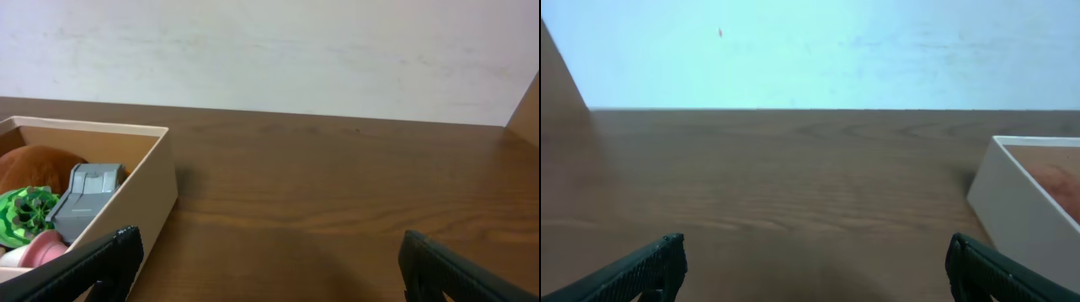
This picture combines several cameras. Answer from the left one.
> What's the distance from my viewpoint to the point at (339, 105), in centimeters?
Approximately 61.1cm.
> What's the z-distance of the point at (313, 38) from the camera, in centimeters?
It's about 53.8cm away.
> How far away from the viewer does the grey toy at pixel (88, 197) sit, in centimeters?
It's about 25.8cm away.
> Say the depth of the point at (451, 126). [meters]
The camera is 0.618m from the point at (451, 126).
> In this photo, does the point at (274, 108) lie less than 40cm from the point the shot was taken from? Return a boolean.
False
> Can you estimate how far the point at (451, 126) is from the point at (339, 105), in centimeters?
The distance is about 26.5cm.
